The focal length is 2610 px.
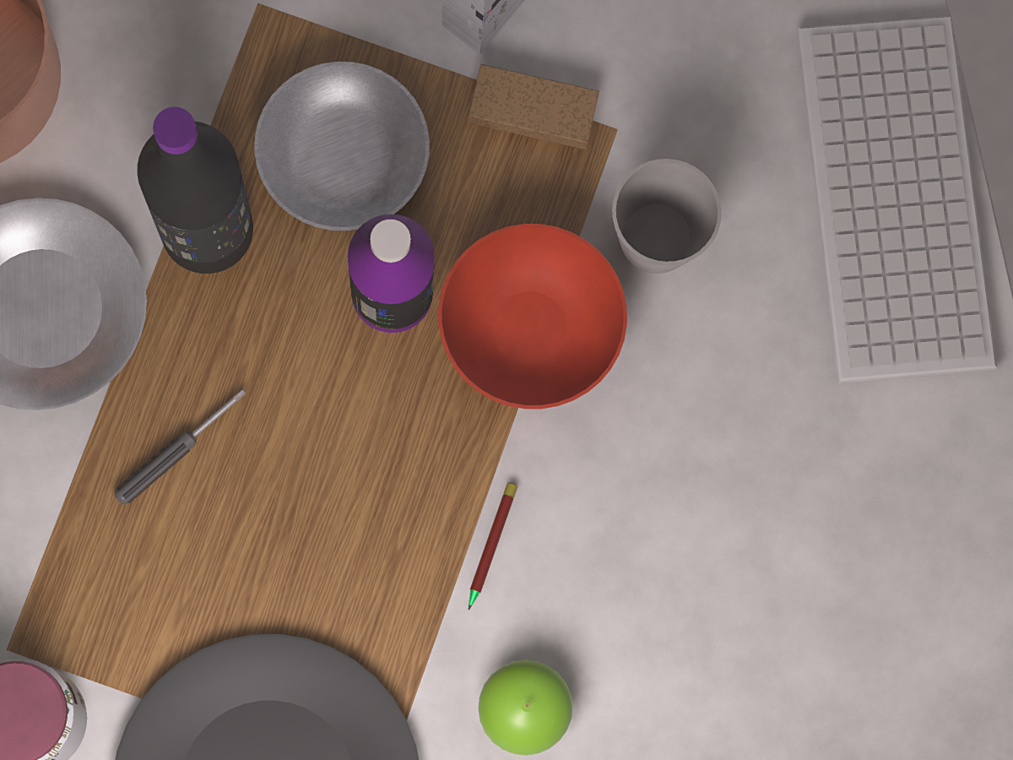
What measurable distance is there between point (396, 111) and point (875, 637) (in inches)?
22.79

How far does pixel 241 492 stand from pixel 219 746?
203 millimetres

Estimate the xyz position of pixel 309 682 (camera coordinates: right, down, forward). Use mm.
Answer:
(-156, 239, 2064)

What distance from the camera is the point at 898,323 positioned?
2128 millimetres

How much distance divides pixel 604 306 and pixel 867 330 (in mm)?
217

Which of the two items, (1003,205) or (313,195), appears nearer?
(313,195)

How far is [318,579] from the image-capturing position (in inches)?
82.27

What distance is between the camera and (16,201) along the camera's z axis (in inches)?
83.20

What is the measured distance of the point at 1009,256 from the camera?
294.3 cm

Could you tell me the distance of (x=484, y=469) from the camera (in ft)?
6.925

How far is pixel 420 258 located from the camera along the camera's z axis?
6.520 feet

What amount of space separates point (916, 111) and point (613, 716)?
558 millimetres

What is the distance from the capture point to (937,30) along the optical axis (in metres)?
2.175

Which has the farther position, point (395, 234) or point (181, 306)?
point (181, 306)

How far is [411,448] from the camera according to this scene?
211.2 cm

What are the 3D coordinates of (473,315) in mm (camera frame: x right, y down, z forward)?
(-26, -53, 2123)

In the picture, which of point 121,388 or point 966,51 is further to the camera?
point 966,51
